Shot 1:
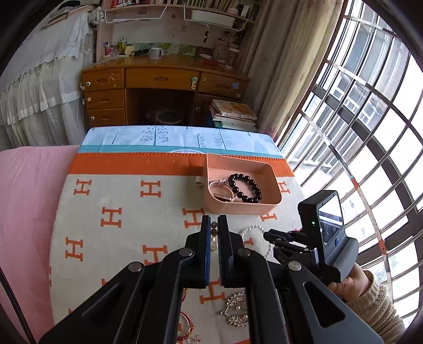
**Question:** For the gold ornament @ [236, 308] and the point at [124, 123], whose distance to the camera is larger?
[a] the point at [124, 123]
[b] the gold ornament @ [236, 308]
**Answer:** a

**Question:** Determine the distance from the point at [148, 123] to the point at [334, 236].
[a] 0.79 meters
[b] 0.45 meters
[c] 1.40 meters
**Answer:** c

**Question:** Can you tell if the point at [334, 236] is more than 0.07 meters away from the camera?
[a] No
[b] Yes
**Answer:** b

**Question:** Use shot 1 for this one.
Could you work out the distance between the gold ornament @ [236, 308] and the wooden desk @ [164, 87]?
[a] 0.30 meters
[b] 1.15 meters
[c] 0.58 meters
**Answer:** b

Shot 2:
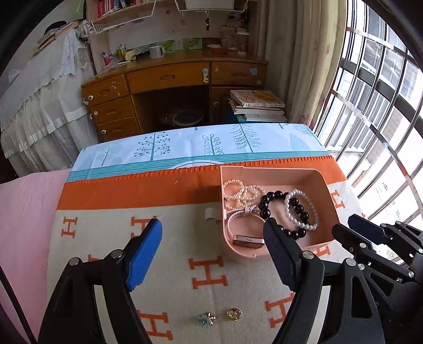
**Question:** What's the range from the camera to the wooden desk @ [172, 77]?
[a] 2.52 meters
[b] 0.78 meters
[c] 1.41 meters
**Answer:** b

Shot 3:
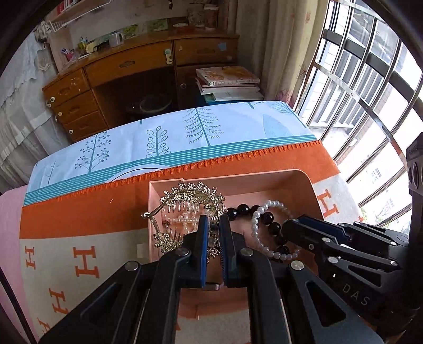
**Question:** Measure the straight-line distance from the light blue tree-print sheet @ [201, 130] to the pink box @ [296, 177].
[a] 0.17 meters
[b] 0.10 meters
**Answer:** a

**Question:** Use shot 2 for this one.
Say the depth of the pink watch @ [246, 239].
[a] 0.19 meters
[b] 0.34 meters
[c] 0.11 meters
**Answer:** a

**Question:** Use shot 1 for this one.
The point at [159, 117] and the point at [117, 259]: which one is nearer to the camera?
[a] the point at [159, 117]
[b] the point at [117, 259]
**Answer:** b

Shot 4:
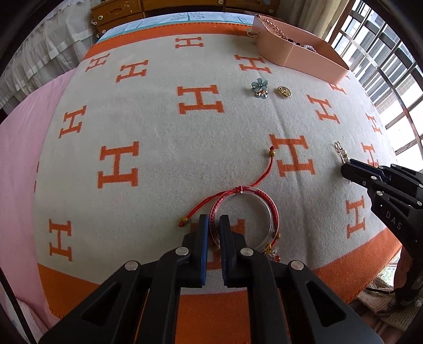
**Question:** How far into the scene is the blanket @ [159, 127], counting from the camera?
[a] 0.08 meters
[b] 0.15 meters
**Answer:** b

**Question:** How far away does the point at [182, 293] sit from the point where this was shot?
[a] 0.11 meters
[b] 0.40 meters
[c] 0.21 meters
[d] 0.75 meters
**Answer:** a

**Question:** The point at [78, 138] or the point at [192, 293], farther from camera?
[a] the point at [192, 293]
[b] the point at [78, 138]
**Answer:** b

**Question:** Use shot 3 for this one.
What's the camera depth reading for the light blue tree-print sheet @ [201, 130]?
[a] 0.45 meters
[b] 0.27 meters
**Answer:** b

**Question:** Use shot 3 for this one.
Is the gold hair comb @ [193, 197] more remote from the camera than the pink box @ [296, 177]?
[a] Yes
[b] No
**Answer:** b

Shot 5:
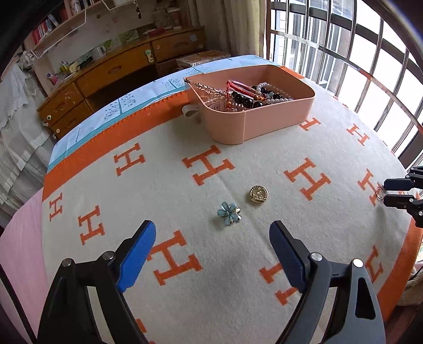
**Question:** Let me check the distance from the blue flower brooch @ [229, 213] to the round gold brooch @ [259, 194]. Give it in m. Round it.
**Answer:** 0.04 meters

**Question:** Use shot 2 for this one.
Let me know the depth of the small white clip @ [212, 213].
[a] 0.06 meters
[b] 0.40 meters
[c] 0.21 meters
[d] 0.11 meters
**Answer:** c

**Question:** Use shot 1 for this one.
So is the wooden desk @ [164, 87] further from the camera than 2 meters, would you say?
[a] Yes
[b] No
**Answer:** b

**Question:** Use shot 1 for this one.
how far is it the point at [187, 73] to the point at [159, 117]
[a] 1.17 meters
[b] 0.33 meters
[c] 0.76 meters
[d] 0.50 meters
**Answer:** d

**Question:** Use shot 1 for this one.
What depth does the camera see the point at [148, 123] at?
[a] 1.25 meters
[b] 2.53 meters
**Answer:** a

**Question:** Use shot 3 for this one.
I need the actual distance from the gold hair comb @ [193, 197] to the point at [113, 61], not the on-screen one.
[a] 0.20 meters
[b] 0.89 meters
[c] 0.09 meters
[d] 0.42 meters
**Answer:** b

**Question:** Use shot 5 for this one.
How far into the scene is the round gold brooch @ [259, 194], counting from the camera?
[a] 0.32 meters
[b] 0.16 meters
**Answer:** b

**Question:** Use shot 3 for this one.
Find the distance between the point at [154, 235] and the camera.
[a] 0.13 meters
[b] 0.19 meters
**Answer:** a

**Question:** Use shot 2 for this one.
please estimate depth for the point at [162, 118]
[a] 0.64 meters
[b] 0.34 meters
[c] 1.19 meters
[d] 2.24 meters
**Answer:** c

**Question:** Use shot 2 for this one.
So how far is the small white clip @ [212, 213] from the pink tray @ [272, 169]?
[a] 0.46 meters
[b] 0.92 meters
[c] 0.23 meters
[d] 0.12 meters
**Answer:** d

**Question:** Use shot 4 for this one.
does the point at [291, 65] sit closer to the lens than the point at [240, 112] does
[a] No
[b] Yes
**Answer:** a

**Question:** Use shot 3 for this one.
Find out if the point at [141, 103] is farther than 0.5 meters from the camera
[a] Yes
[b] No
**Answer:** a

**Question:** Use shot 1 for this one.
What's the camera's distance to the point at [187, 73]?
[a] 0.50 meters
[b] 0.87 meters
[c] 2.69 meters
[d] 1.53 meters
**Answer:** b

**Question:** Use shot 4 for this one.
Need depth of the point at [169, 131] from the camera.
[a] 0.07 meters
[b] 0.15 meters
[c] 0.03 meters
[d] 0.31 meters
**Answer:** b

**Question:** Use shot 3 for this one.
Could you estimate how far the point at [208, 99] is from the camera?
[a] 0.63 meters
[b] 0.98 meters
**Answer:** a

